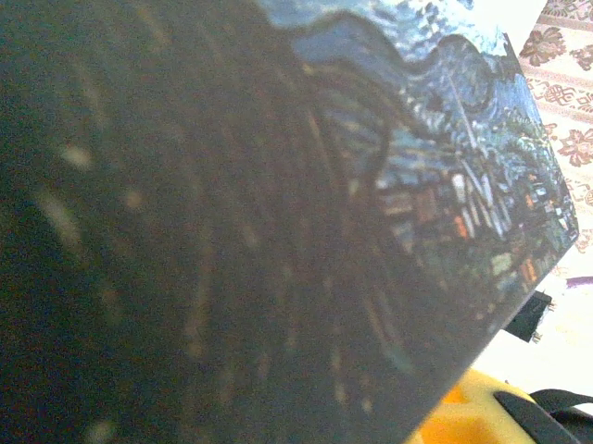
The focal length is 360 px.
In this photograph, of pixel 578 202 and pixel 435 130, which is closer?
pixel 435 130

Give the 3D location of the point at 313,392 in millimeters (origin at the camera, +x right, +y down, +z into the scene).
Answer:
(2, 21, 45)

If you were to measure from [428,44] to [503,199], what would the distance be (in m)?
0.034

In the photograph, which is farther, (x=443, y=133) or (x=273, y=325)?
(x=443, y=133)

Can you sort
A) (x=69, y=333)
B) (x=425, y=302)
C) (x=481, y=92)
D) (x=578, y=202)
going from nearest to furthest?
(x=69, y=333)
(x=425, y=302)
(x=481, y=92)
(x=578, y=202)

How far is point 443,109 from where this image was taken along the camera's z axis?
6.7 cm

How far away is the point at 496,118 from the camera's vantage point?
80 millimetres

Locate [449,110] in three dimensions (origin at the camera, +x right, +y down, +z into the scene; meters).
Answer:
(0.029, -0.021, 0.069)

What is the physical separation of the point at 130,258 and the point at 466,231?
5.4 centimetres

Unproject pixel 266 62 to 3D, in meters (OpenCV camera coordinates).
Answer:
(-0.004, -0.022, 0.049)

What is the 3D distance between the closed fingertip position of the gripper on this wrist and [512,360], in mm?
715

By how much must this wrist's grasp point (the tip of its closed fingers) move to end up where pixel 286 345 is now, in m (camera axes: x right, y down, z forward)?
(-0.003, -0.019, -0.049)

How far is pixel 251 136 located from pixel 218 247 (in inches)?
0.58

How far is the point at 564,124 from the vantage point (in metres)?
0.623

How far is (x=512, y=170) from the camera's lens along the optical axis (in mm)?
79

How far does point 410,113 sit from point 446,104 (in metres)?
0.012

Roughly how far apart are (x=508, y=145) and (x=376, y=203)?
4.7 cm

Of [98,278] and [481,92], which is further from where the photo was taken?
[481,92]

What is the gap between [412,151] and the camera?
6.0cm

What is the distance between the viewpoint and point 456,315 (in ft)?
0.190

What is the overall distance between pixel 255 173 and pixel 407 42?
0.041 m

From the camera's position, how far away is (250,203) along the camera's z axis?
45 millimetres

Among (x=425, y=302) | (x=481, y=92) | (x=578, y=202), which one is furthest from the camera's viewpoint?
(x=578, y=202)

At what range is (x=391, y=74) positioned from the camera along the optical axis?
61 millimetres

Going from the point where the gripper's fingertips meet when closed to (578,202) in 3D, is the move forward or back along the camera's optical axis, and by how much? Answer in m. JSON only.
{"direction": "forward", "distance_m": 0.518}

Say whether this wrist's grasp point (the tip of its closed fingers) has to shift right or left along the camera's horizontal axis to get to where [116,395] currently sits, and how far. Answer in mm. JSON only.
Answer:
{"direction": "left", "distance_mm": 20}

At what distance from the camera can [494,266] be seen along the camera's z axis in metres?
0.067
